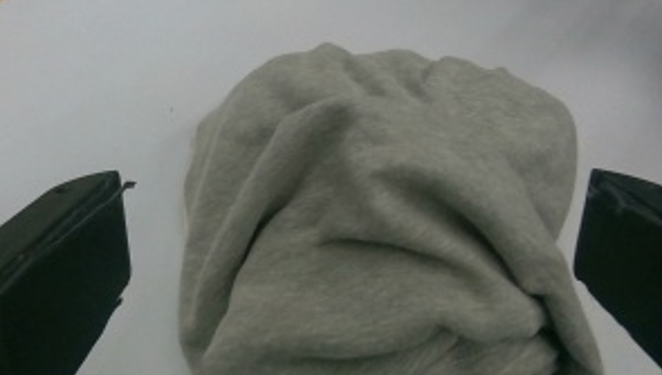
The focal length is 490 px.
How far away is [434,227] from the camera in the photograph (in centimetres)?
14.5

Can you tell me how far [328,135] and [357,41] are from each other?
0.676 ft

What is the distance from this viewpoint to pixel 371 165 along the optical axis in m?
0.142

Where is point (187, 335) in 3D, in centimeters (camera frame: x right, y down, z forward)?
(-5.7, 5.8, 19.2)

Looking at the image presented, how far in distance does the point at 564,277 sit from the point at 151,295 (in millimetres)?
178

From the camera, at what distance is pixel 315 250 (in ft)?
0.557

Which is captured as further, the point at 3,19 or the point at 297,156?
the point at 3,19

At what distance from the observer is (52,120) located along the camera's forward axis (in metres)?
0.285

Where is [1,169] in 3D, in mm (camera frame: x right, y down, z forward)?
(-185, -10, 263)

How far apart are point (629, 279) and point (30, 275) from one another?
9.0cm

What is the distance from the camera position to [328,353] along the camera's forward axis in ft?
0.474

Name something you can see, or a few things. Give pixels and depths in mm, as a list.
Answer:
- cloth (373, 248): 154 mm

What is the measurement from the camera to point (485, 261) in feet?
0.479

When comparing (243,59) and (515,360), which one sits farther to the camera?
(243,59)

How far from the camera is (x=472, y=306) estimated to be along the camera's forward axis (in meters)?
0.142

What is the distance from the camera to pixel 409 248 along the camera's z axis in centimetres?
14.3

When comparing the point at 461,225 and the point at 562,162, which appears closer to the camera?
the point at 461,225

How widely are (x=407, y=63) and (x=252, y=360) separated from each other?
0.423ft
